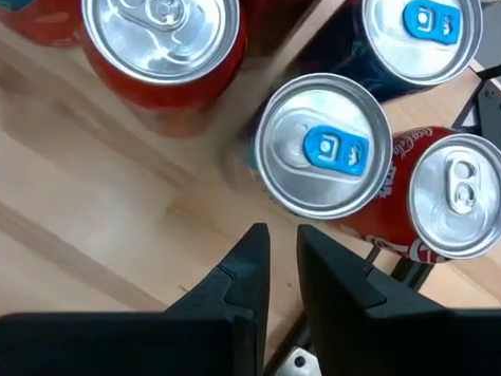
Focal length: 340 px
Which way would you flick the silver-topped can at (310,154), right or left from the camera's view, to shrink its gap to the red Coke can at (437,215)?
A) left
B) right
B)
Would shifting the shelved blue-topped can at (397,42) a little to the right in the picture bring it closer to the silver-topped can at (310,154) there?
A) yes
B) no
B)
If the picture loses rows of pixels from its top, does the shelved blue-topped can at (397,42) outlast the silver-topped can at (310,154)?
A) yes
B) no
B)
